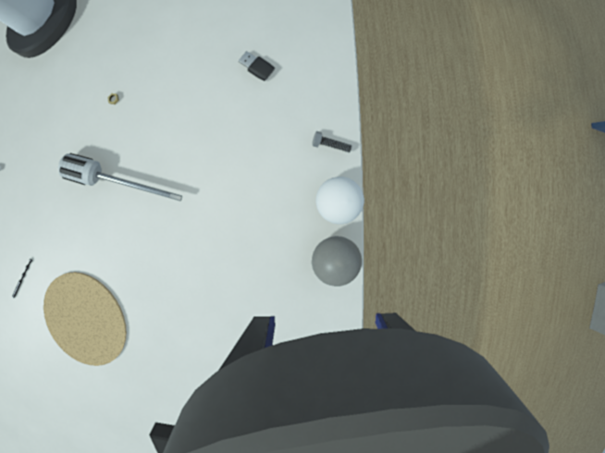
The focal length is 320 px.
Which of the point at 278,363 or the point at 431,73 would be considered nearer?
the point at 278,363

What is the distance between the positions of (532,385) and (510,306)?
750 mm

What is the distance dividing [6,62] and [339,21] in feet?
1.215

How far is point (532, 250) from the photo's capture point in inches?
52.45

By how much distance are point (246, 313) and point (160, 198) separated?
5.08 inches

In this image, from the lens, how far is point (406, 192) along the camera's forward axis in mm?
1180

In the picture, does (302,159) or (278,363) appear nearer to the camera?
(278,363)

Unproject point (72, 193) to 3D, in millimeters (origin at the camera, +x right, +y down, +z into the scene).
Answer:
(-215, -31, 241)

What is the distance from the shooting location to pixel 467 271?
4.164 ft

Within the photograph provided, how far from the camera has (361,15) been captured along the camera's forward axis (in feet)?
3.520

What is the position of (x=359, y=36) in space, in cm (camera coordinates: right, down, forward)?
(22.0, -75.3, 108.3)

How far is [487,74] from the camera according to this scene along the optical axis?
1.188 metres

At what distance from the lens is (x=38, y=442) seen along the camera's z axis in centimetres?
25.3

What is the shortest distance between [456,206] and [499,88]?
25.36 inches

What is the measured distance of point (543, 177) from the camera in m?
1.300

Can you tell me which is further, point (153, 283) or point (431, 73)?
point (431, 73)

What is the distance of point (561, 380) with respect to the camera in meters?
1.550
